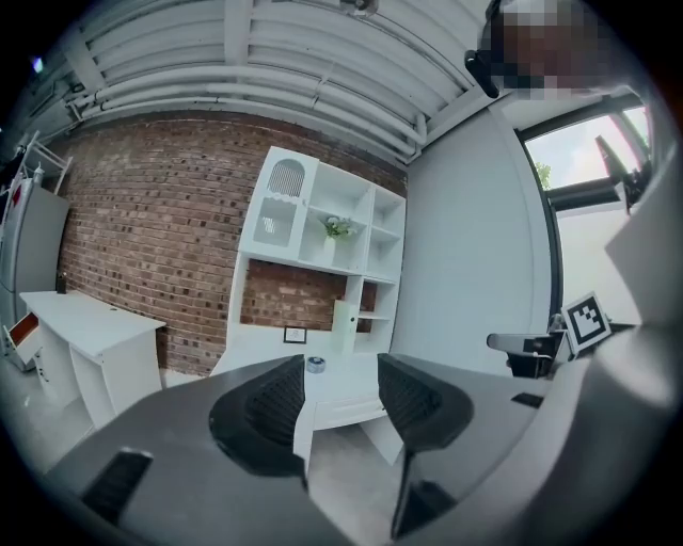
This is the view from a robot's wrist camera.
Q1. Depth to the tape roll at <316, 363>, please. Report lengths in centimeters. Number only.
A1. 74.3

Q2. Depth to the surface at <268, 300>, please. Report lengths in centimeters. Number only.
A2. 106.8

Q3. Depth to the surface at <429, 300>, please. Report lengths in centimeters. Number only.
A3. 120.2

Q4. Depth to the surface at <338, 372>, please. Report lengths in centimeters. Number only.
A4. 71.9

